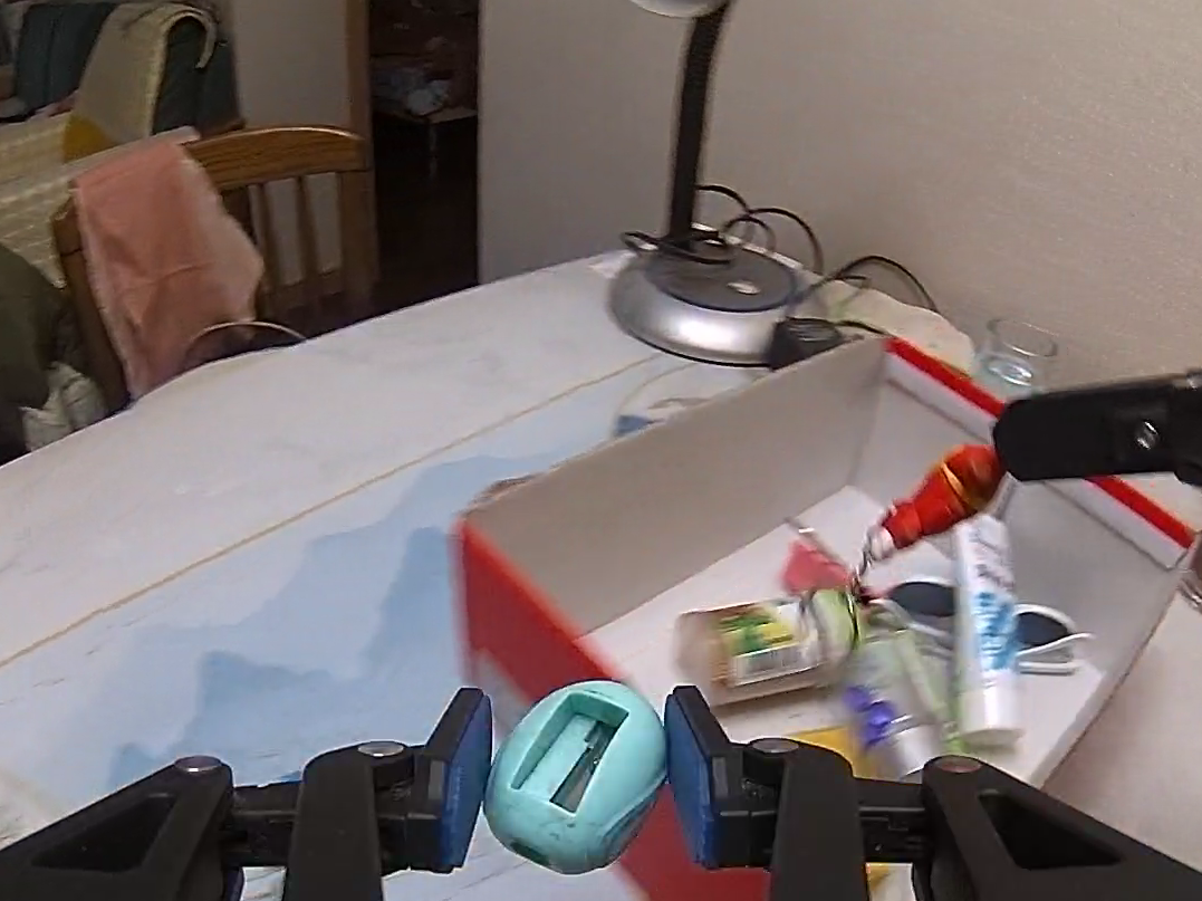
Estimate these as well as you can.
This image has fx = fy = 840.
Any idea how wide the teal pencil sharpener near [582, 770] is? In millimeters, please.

around 26 mm

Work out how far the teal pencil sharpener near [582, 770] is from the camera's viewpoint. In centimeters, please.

around 13.7 cm

